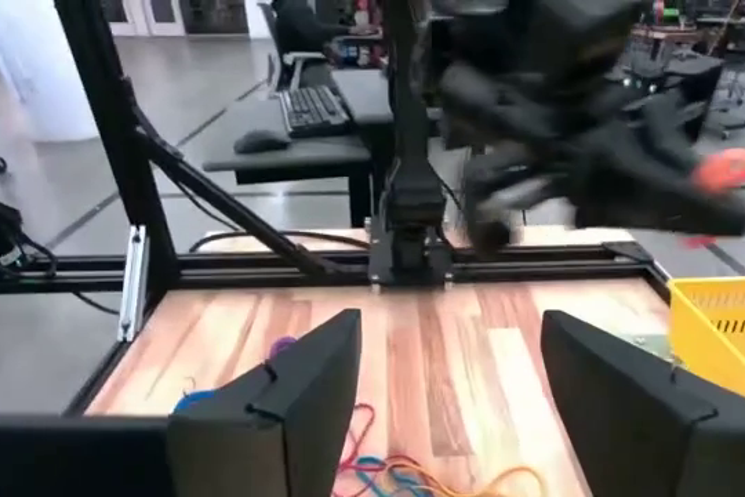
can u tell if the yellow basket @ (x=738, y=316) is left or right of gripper right
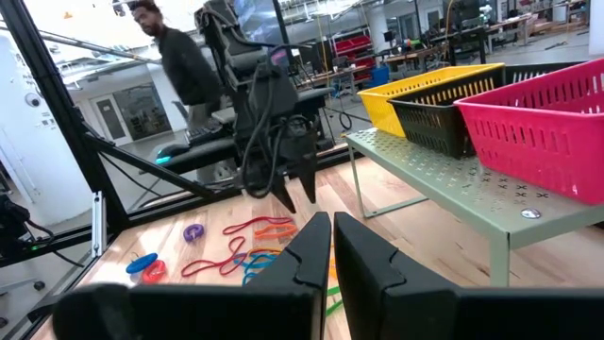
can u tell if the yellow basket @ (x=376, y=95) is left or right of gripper right
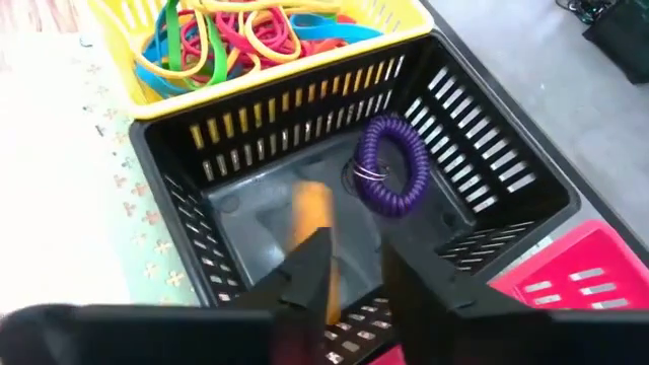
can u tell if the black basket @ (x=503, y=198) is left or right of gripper right
